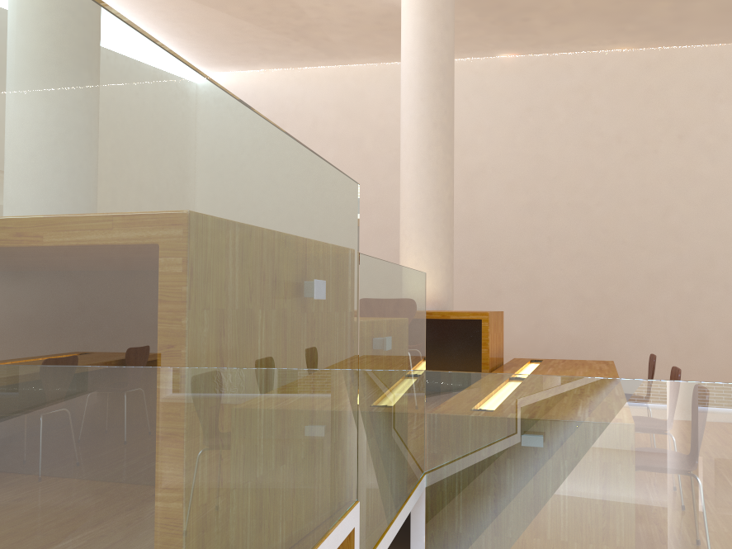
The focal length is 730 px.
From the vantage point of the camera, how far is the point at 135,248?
778 mm

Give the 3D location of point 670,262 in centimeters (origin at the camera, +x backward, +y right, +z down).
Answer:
(-670, 280, -11)

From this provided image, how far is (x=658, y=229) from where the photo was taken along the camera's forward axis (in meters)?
6.75

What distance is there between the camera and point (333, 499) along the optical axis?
155 centimetres

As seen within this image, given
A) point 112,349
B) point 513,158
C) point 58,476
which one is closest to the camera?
point 58,476

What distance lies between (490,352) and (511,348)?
2485 millimetres

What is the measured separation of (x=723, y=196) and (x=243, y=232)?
6.52 metres

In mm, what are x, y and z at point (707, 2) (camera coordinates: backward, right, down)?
(-5879, 2743, -2179)

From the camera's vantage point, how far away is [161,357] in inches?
32.7

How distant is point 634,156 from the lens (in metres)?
6.84

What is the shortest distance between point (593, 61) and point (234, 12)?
11.1ft

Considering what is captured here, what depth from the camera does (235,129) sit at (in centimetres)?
104

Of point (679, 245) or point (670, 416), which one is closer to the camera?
point (670, 416)

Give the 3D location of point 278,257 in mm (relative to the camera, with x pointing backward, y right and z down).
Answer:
(-1215, -145, -29)

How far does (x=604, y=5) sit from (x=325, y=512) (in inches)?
223

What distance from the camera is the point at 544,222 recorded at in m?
7.06

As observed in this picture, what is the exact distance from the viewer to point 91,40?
2.30 ft

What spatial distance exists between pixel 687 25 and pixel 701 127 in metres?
0.93

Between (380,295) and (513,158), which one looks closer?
(380,295)

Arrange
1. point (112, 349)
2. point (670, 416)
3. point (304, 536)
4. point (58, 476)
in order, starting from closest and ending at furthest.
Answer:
point (58, 476) → point (112, 349) → point (304, 536) → point (670, 416)

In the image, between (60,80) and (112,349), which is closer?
(60,80)

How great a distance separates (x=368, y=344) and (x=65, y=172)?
127cm

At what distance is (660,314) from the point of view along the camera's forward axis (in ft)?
22.0
